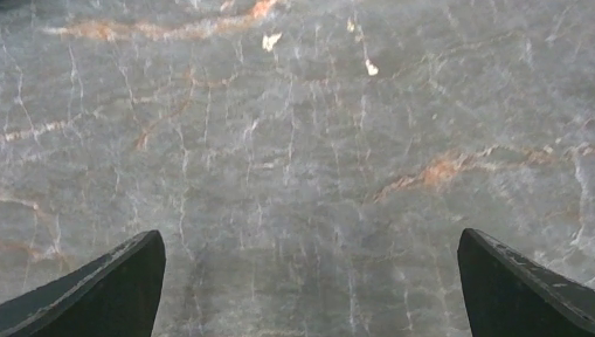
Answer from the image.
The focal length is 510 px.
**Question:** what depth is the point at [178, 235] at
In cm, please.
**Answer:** 19.6 centimeters.

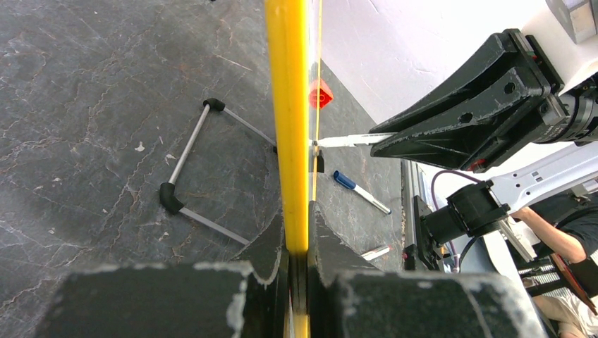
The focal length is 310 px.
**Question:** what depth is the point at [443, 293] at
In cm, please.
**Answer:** 3.3 centimeters.

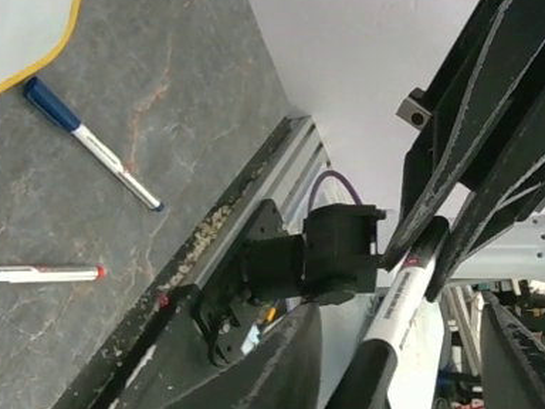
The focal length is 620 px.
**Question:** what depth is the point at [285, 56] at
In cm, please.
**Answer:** 83.4 centimeters.

